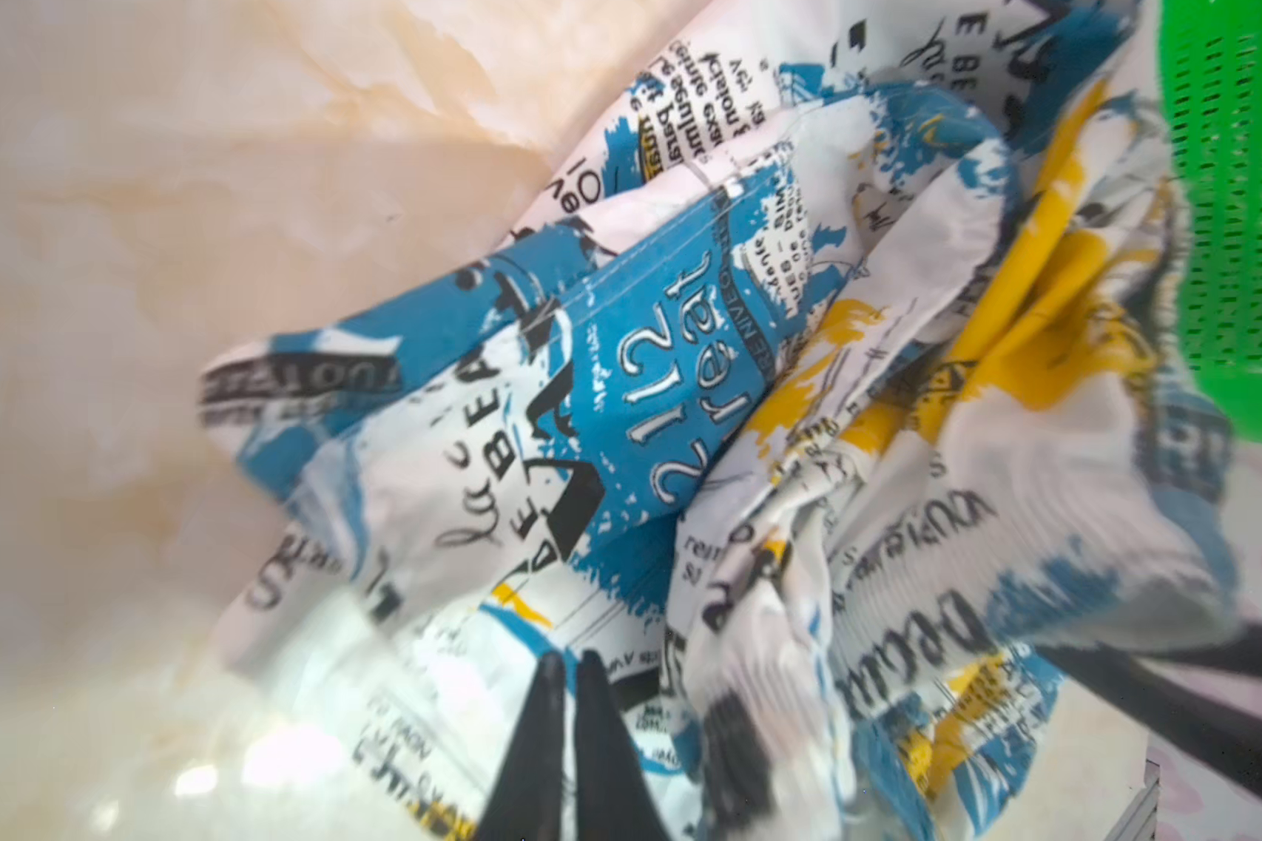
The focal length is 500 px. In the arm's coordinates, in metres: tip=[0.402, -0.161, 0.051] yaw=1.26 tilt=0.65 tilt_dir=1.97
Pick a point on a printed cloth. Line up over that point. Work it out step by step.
Printed cloth: pixel (800, 436)
Going straight down, the gripper lands at: (492, 602)
Offset right in the picture ≈ 0.067 m
Offset up in the picture ≈ 0.039 m
Picture right, in the arm's axes = (cos(yaw), sin(yaw)) = (cos(1.26), sin(1.26)) = (0.306, 0.952)
Picture up, in the arm's axes = (-sin(yaw), cos(yaw)) = (-0.952, 0.306)
Move = offset right × picture right + offset up × picture up = 0.067 × (0.306, 0.952) + 0.039 × (-0.952, 0.306) = (-0.017, 0.076) m
Goal = tip + move = (0.402, -0.161) + (-0.017, 0.076) = (0.385, -0.085) m
Length of the move = √((-0.017)² + 0.076²) = 0.078 m
Lined up already (within 0.02 m)? 0.078 ≥ 0.02, so no
